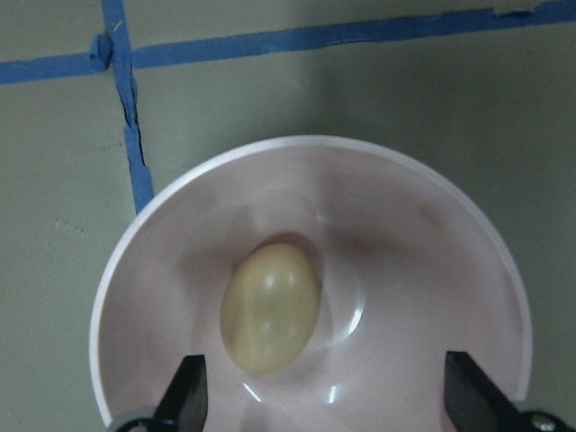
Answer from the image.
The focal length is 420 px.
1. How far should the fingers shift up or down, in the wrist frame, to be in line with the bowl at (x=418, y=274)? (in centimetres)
up by 3.0 centimetres
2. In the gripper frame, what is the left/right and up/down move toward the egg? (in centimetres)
left by 2.1 centimetres, up by 1.9 centimetres
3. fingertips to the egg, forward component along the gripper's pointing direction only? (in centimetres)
2.1 centimetres
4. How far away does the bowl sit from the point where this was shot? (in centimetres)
18.5 centimetres
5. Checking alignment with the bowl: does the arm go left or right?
right
